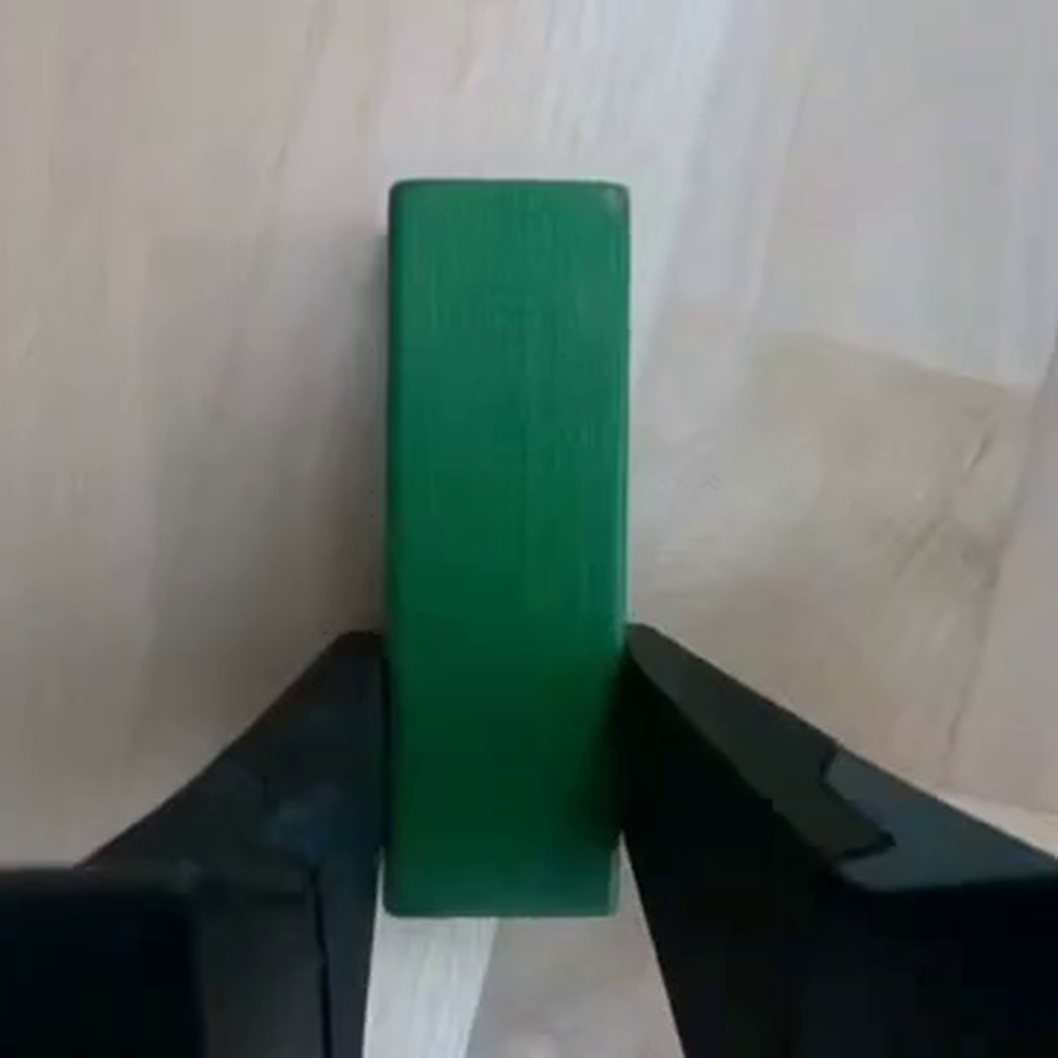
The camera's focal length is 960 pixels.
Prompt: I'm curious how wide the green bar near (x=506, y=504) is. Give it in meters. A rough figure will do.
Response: About 0.02 meters.

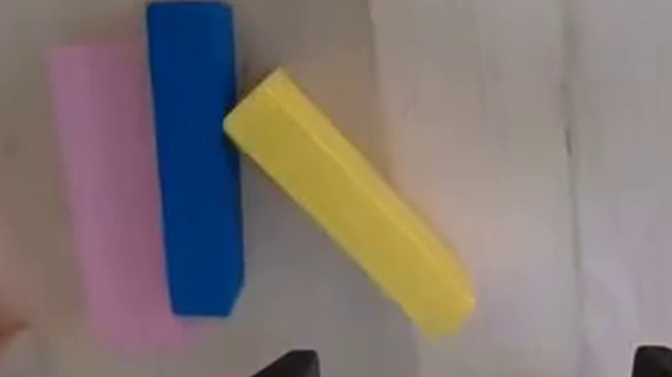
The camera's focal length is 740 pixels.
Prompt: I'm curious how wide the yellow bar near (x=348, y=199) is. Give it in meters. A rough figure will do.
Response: About 0.02 meters.

